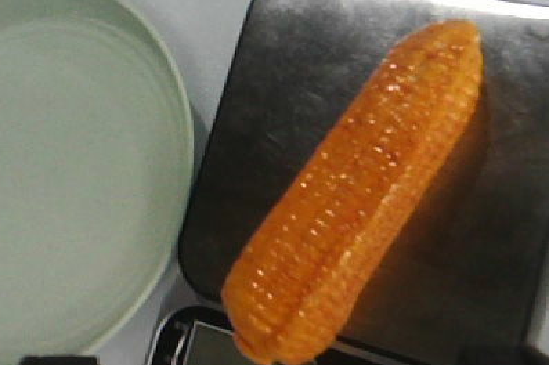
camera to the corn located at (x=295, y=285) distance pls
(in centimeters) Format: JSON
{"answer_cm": 22.3}

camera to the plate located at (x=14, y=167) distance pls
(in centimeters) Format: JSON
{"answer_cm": 34.7}

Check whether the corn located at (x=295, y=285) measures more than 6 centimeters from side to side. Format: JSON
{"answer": false}

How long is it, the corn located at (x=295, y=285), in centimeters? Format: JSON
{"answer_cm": 13.6}

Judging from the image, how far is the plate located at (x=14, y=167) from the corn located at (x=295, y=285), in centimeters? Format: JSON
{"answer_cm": 19.0}

